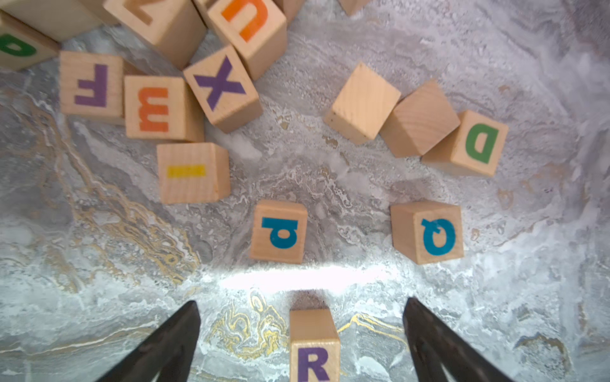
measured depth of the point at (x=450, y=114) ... 12.2 cm.
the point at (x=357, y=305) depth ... 15.6 cm.
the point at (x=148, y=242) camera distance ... 14.1 cm.
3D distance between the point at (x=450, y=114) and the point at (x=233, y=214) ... 14.5 cm.
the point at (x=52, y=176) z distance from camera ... 13.4 cm.
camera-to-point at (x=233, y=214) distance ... 14.5 cm.
